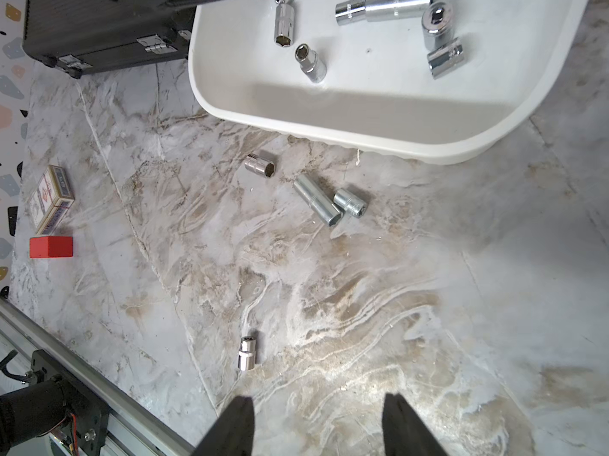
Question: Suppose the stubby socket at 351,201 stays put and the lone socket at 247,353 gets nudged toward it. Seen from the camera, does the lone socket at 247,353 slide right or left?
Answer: right

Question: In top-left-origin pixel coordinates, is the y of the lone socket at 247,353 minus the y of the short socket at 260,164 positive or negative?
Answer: positive

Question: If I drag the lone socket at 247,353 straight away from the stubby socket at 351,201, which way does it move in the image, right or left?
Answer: left

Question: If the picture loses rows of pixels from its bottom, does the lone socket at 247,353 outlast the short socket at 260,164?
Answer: no

